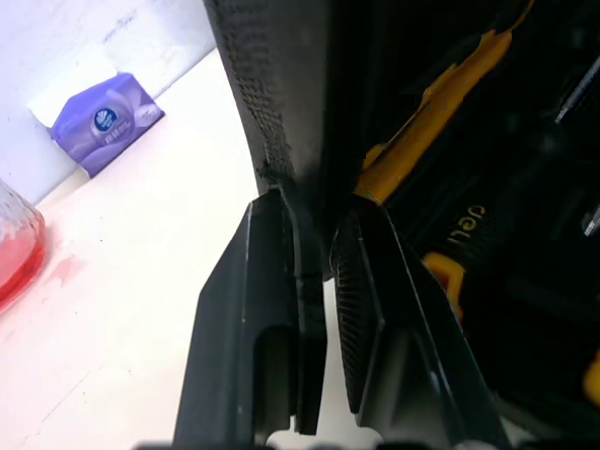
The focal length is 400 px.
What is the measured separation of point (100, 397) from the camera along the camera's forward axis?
17.7 centimetres

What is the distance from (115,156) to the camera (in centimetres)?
49.4

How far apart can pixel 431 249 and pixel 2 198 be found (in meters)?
0.456

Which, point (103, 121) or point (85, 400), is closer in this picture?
point (85, 400)

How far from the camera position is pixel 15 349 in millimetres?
267

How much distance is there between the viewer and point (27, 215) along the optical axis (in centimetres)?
42.2

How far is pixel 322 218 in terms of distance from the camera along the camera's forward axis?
0.077m

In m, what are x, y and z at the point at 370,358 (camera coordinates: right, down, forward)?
(0.011, 0.021, 0.063)

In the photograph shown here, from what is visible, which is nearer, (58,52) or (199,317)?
(199,317)

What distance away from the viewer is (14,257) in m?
0.372

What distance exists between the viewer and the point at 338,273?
0.081m

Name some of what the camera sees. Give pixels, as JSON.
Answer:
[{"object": "textured lid", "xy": [272, 72]}]

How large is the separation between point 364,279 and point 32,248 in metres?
0.417

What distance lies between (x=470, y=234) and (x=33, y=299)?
336 millimetres

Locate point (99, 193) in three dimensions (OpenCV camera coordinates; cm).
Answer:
(-21.6, -3.5, 42.6)

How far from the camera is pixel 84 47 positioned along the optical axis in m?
0.518

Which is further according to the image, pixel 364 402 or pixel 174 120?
pixel 174 120

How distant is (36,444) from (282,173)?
0.609 feet
